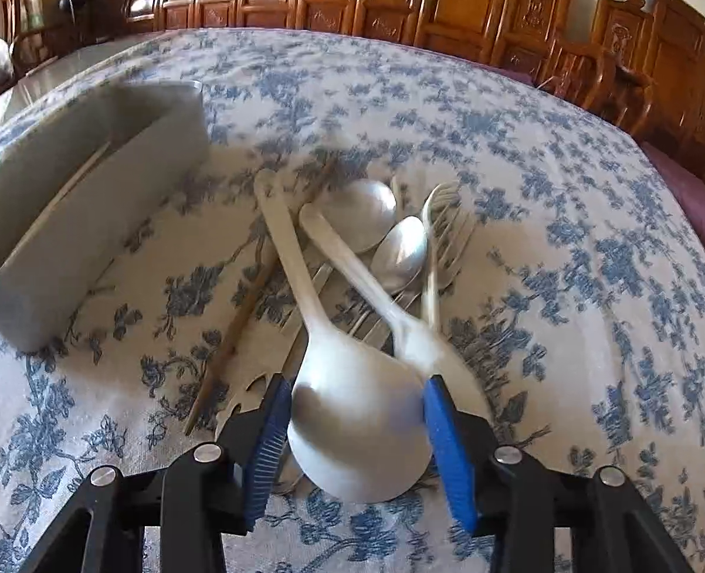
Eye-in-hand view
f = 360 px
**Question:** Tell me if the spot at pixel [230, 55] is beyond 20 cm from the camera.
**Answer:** yep

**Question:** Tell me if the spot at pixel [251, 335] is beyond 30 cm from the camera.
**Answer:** nope

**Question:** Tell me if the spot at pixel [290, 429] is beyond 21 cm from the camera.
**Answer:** nope

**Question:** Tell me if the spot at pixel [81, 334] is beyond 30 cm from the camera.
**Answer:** nope

